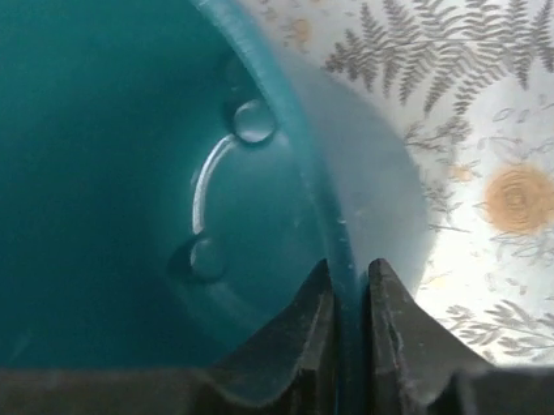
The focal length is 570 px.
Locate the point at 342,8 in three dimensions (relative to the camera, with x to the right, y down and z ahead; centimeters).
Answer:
(4.7, -14.0, 39.2)

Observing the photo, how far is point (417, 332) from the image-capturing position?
9.0 cm

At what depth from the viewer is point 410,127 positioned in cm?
38.0

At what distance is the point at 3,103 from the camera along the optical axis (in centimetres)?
23.2

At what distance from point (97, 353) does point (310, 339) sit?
195 millimetres

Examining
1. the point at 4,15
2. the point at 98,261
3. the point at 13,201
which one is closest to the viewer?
the point at 4,15

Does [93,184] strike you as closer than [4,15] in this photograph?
No

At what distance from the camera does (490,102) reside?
355mm

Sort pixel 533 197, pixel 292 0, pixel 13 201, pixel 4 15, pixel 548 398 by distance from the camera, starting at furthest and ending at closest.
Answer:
1. pixel 292 0
2. pixel 533 197
3. pixel 13 201
4. pixel 4 15
5. pixel 548 398

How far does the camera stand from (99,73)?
0.241 metres

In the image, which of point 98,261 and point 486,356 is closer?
point 98,261

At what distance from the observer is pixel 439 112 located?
369 mm

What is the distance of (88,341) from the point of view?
262 mm

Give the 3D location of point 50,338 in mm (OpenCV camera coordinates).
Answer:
(-95, 56, 255)

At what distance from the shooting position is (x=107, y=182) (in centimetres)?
27.6

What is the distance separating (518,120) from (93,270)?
0.265 metres

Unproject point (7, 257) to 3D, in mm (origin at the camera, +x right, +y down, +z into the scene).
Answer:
(-111, 21, 253)

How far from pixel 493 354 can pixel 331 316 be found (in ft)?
0.999

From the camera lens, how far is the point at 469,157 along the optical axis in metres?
0.363

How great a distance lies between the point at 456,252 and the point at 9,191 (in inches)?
10.36

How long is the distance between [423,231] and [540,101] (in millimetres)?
114

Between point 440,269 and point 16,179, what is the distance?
0.848 feet

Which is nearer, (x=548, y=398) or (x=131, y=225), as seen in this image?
(x=548, y=398)
